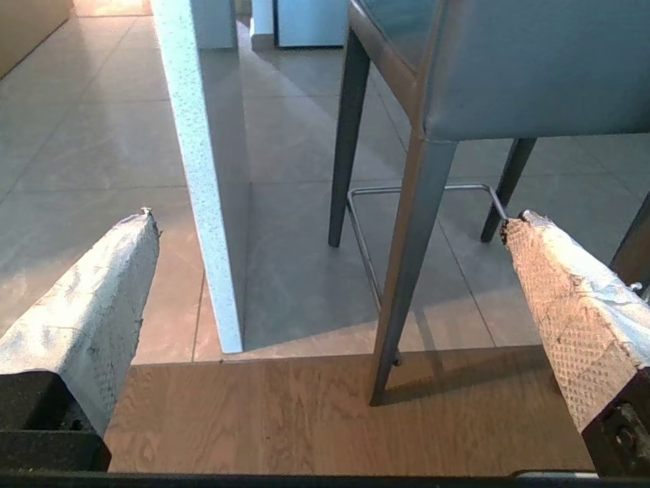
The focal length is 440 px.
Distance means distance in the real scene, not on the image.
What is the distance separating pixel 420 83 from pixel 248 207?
789 millimetres

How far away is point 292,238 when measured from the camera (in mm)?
1146

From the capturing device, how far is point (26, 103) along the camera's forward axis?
1.673m

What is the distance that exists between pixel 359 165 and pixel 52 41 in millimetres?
1923

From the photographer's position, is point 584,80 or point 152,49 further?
point 152,49

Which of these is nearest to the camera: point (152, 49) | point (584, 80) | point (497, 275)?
point (584, 80)

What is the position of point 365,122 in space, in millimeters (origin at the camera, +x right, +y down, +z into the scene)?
(149, -449, 1633)

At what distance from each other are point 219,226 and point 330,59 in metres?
1.681

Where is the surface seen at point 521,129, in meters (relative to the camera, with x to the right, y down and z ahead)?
(0.197, -0.115, 0.454)

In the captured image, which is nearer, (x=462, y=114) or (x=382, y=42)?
(x=462, y=114)

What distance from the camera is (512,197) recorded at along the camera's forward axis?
1.320 m

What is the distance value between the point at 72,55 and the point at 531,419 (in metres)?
2.386

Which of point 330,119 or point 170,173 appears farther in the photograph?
point 330,119

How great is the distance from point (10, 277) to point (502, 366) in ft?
3.671

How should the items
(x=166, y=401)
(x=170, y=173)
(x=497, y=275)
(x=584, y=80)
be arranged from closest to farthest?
(x=584, y=80), (x=166, y=401), (x=497, y=275), (x=170, y=173)

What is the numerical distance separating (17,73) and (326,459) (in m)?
2.140

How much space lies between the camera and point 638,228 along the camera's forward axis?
0.622m

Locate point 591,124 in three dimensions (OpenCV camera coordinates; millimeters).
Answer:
(269, -121, 459)

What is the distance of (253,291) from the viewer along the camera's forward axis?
39.26 inches

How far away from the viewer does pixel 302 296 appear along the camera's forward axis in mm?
996

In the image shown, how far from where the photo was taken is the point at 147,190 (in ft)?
4.177

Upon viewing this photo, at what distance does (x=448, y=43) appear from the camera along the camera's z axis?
0.395 meters

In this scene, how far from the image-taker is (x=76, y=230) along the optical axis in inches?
44.11
